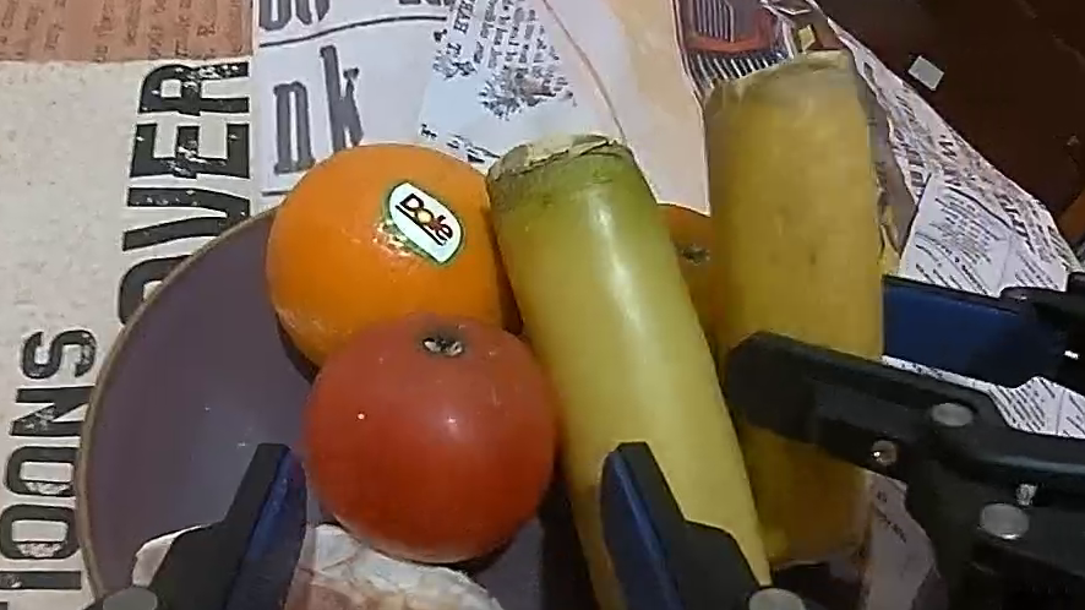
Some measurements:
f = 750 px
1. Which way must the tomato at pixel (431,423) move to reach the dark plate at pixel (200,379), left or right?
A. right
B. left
B
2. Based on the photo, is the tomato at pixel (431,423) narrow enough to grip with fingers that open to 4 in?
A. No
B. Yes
B
